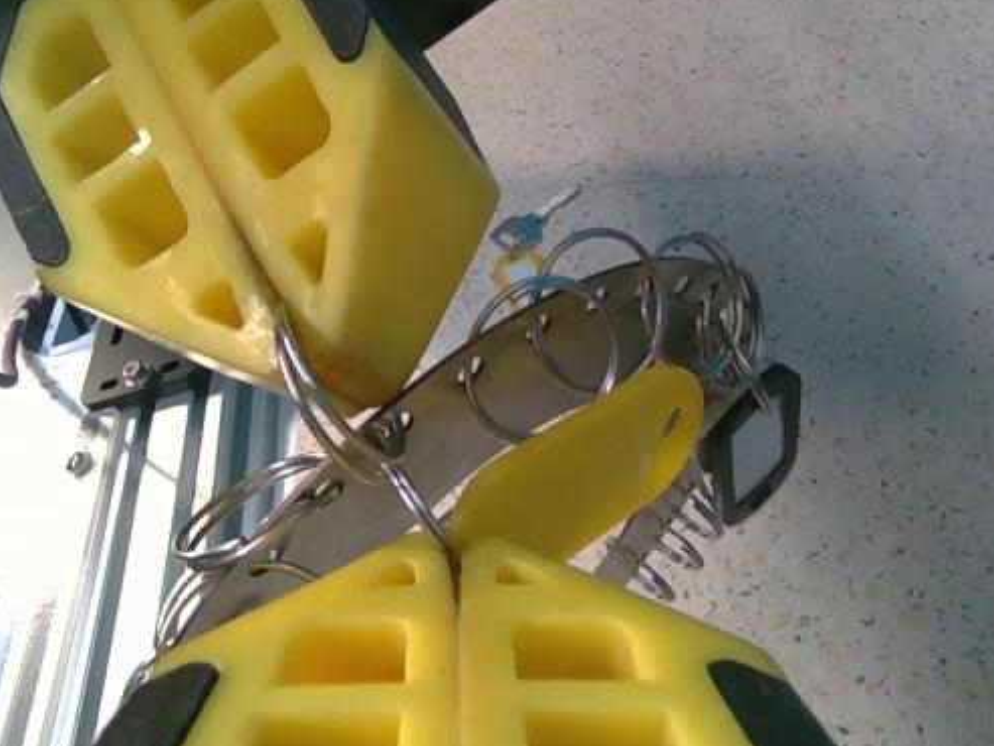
Could you estimate how far the yellow-tagged key seen at (577, 470) is from the camera? Roughly is fine. Don't use digits. One hundred twelve millimetres.
what sideways move puts the gripper in line with the yellow-tagged key seen at (577, 470)? Roughly is fine. Don't use digits. Right: seventeen millimetres.
